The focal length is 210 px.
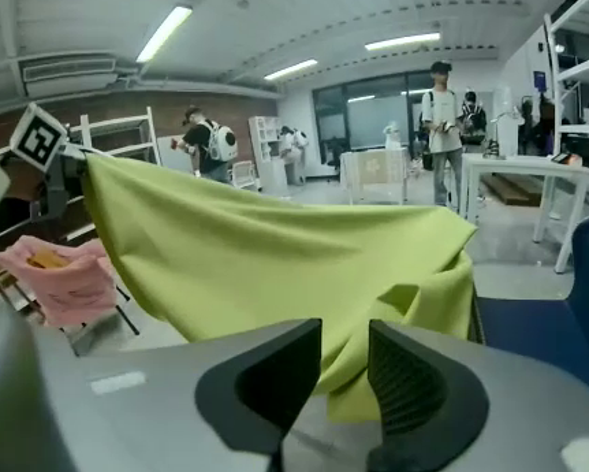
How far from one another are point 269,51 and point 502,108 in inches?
178.89

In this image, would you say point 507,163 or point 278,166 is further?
point 278,166

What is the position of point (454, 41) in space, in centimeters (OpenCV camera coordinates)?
(264.1, -355.0, 201.0)

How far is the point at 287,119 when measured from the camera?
204.72 inches

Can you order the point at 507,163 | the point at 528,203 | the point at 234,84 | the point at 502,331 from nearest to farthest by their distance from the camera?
the point at 502,331 → the point at 507,163 → the point at 528,203 → the point at 234,84

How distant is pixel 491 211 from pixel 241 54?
4652mm

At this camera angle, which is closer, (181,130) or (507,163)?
(507,163)

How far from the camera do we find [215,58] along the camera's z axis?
2.922m

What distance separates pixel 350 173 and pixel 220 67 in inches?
136.55

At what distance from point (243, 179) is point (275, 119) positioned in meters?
2.337

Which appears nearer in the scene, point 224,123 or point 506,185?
point 506,185

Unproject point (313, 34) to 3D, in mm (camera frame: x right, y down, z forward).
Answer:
(107, -3177, 2439)

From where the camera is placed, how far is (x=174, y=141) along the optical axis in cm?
298.9

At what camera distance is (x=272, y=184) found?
5027mm

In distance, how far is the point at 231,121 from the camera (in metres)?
4.342

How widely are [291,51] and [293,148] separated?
2.196 m

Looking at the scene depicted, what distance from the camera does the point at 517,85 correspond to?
183.3 cm

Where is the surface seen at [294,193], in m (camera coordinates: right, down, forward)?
(-0.015, -0.893, 4.329)

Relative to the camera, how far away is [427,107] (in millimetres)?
1512

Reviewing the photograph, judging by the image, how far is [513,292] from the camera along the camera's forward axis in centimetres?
78.2

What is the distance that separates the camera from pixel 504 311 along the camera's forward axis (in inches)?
14.61

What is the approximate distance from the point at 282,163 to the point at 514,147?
5.181m

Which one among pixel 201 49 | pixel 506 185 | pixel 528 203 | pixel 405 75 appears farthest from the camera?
pixel 405 75
